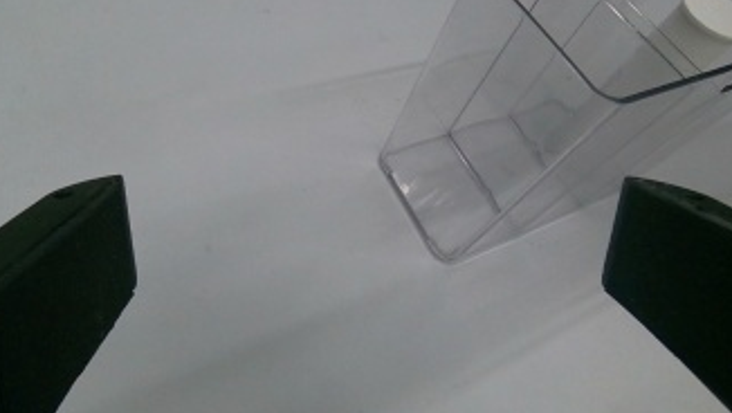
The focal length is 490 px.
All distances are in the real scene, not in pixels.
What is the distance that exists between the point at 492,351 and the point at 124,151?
165mm

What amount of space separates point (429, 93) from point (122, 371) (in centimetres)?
13.9

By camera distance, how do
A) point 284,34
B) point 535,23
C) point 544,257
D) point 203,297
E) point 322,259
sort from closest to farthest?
1. point 535,23
2. point 203,297
3. point 322,259
4. point 544,257
5. point 284,34

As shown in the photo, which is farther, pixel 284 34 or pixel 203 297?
pixel 284 34

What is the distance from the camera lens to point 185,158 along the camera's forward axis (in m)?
0.20

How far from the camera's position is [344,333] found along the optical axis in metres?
0.18

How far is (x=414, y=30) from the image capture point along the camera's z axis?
10.78 inches

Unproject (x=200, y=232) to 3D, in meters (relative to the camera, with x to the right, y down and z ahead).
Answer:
(-0.063, 0.010, 0.182)

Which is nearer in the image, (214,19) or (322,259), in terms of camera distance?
(322,259)

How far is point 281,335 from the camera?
0.17m

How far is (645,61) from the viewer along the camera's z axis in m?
0.15

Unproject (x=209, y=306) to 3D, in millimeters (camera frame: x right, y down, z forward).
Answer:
(-55, 35, 170)

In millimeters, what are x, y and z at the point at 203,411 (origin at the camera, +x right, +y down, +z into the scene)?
(-52, 65, 153)

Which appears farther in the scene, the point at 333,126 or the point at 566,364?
the point at 333,126

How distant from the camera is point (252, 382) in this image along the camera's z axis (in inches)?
6.36

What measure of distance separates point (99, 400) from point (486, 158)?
0.471 ft

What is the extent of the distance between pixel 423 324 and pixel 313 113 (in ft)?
0.35

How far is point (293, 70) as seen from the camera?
0.23 m

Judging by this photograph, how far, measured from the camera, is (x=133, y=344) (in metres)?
0.16

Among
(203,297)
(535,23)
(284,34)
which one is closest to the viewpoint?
(535,23)

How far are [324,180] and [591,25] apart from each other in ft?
0.38

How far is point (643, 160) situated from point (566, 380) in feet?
0.32

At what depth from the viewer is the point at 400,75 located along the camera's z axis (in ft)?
0.83
